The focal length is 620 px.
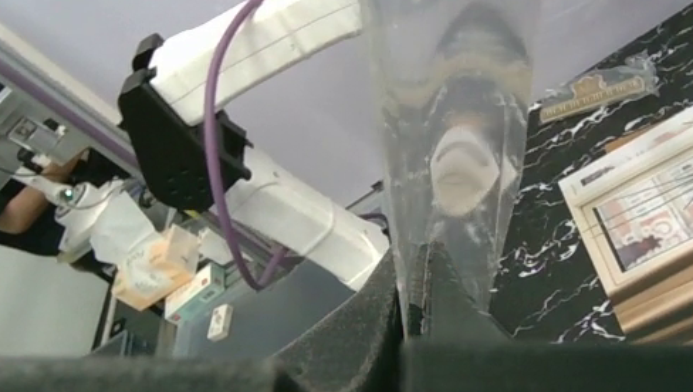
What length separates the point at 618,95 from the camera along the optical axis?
2.551ft

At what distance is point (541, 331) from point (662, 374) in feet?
2.23

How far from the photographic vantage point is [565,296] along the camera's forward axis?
2.172ft

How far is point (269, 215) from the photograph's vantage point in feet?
1.97

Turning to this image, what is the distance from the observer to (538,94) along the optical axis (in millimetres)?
897

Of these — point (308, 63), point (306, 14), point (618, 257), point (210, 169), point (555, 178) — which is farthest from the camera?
point (308, 63)

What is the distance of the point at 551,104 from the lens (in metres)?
0.86

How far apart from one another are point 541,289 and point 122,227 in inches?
31.58

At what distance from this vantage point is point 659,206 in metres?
0.64

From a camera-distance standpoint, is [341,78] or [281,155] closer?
[341,78]

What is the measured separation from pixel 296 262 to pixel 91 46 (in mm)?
440

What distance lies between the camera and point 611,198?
69.4 cm

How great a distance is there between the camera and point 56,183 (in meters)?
1.52

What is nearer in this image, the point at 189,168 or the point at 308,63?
the point at 189,168

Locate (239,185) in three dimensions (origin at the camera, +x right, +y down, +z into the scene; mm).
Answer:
(-92, -10, 567)

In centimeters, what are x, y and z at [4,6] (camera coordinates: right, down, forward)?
(-40.1, -22.7, 79.6)

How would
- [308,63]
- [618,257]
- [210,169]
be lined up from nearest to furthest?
[210,169]
[618,257]
[308,63]

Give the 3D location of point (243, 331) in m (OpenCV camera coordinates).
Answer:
(-0.160, 0.217, 1.032)

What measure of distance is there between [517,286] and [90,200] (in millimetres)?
1087

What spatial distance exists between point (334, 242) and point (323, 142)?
350 millimetres

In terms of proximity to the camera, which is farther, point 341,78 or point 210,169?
point 341,78

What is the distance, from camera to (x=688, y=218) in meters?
0.61

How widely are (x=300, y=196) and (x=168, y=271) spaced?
628 mm
